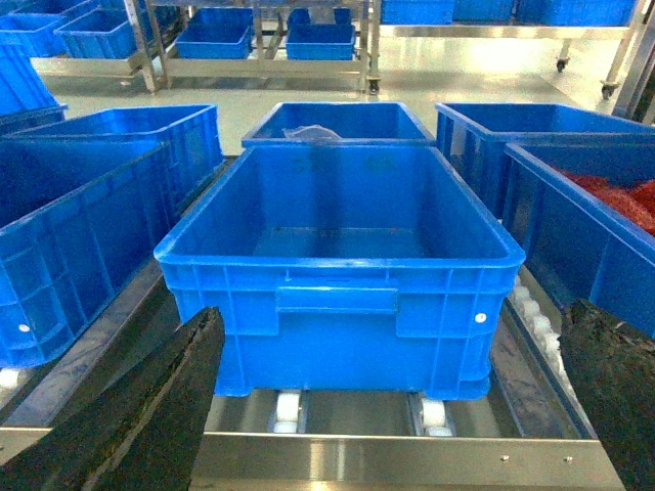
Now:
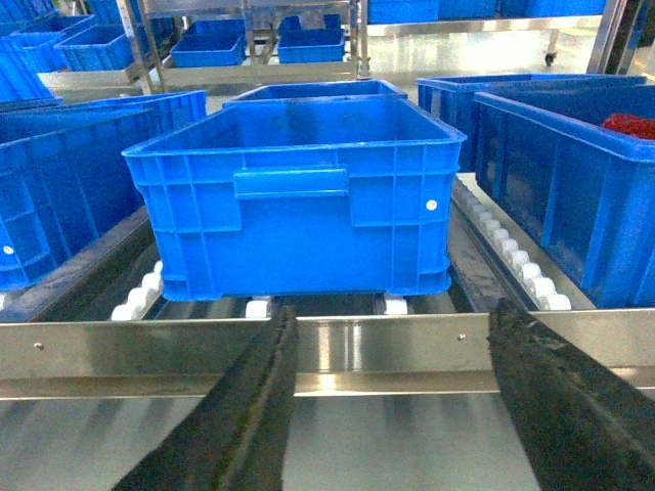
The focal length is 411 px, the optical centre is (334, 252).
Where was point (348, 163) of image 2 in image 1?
[399, 279]
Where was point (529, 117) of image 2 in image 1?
[574, 199]
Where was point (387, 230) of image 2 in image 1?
[432, 340]
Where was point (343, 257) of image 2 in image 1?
[382, 362]
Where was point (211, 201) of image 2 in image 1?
[248, 306]
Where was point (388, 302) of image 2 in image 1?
[425, 404]
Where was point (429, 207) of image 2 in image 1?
[478, 319]
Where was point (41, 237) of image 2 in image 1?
[57, 309]
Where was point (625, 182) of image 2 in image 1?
out of view
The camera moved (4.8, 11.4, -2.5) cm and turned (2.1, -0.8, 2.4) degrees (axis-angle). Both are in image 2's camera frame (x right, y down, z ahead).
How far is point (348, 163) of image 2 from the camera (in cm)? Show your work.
In image 1: (399, 279)
Lens distortion: small
With the camera's turn undone = (399, 279) rotated by (-2.1, 0.8, -2.4) degrees = (406, 291)
Parallax in y = 291 - 163 = 128 px
Pixels from centre = 291 - 252 = 39 px
Depth = (focal length * move down - pixels from centre * move ahead) / parallax = (411 * 11.4 - 39 * (-2.5)) / 128 = (4685.4 - (-97.5)) / 128 = 4782.9 / 128 = 37.4 cm
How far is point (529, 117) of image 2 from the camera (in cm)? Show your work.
In image 1: (574, 199)
Lens distortion: small
With the camera's turn undone = (574, 199) rotated by (-2.1, 0.8, -2.4) degrees = (579, 204)
Parallax in y = 204 - 117 = 87 px
Pixels from centre = 204 - 252 = -48 px
Depth = (focal length * move down - pixels from centre * move ahead) / parallax = (411 * 11.4 - (-48) * (-2.5)) / 87 = (4685.4 - 120) / 87 = 4565.4 / 87 = 52.5 cm
